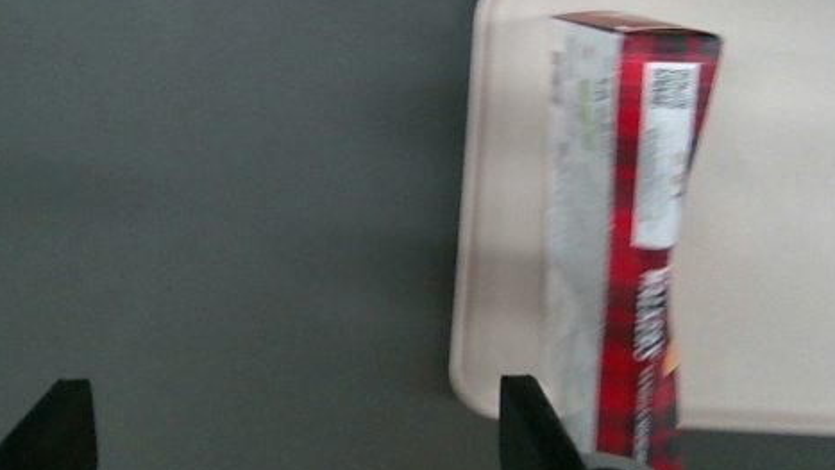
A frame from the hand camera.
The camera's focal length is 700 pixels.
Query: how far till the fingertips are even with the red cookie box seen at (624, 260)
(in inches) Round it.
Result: 5 in ahead.
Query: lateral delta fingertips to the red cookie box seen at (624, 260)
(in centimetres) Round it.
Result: That's 13 cm to the right.
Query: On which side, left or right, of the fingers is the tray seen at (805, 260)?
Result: Pretty sure it's right.
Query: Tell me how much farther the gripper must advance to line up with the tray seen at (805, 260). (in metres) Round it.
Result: About 0.22 m.
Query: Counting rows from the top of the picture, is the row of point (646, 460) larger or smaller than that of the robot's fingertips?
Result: The row number is larger for point (646, 460).
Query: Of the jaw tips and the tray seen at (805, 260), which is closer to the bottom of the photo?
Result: The jaw tips are nearer the bottom of the photo than the tray seen at (805, 260).
